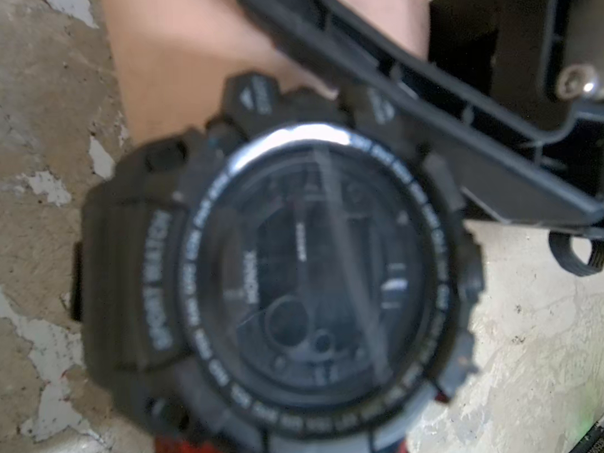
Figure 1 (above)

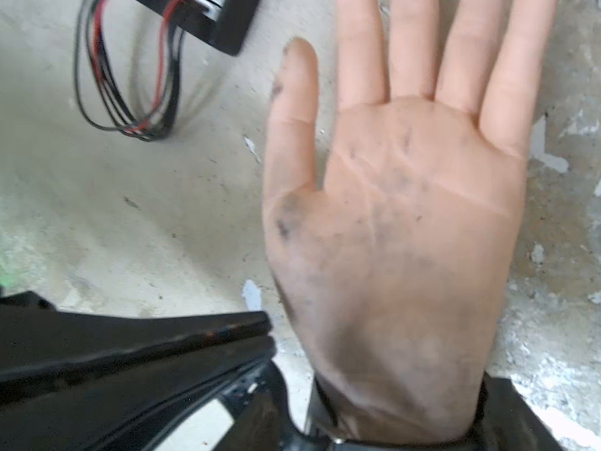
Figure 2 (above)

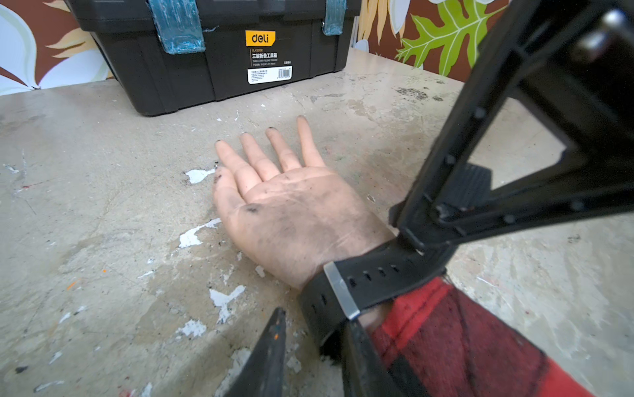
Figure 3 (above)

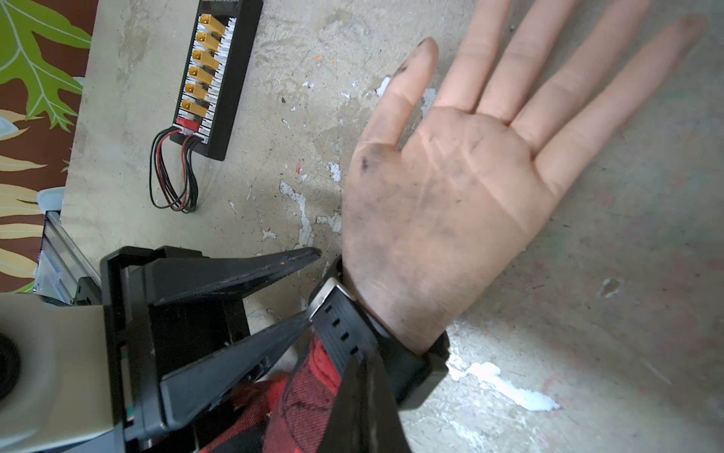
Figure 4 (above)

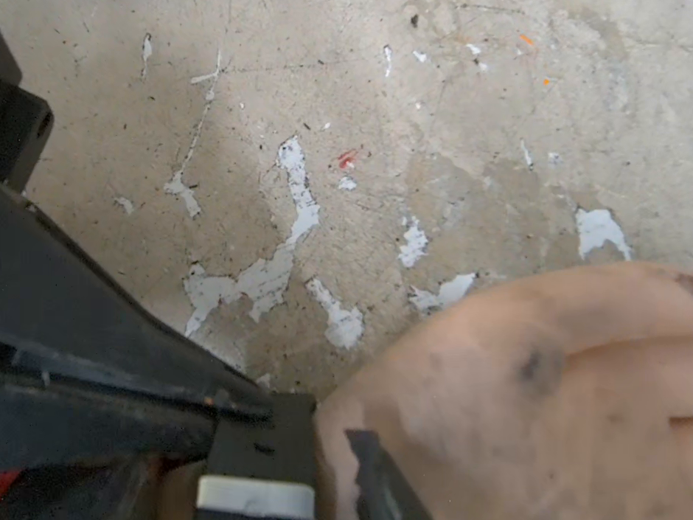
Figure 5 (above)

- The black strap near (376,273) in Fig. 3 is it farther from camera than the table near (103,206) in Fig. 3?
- Nope.
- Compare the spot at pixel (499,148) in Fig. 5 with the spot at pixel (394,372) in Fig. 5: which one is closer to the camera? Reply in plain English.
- The spot at pixel (394,372) in Fig. 5 is closer to the camera.
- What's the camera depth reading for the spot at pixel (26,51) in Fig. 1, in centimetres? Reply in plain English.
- 12.1 cm or so.
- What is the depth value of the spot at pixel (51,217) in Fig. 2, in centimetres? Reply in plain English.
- Around 28.3 cm.
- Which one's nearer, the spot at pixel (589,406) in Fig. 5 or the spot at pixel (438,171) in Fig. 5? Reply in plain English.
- The spot at pixel (589,406) in Fig. 5 is closer to the camera.
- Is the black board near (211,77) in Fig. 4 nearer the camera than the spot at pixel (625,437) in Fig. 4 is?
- Nope.
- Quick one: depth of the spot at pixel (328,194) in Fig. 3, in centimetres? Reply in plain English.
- Depth: 13.8 cm.
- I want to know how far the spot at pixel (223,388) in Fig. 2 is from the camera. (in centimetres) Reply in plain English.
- Close to 12.8 cm.
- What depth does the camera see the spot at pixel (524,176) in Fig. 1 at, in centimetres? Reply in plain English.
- Looks like 7.0 cm.
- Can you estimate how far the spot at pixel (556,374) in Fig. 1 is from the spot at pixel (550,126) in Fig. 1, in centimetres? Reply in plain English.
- Around 32.0 cm.
